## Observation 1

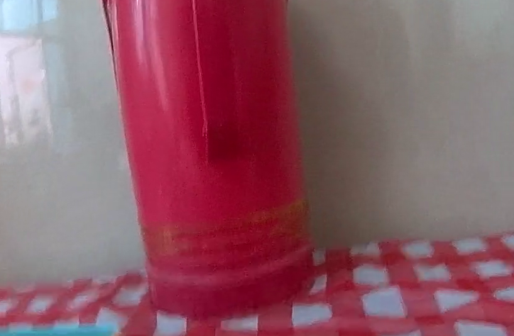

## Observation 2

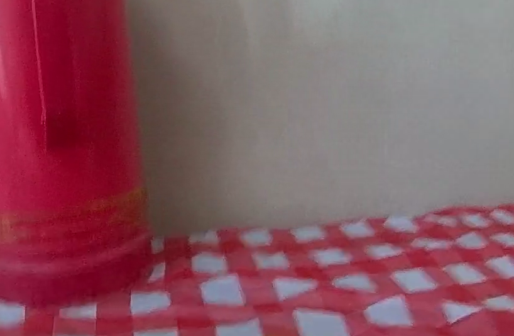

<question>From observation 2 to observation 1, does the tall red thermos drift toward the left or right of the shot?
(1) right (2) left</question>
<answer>(1)</answer>
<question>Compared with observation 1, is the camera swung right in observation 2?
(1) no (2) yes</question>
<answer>(2)</answer>
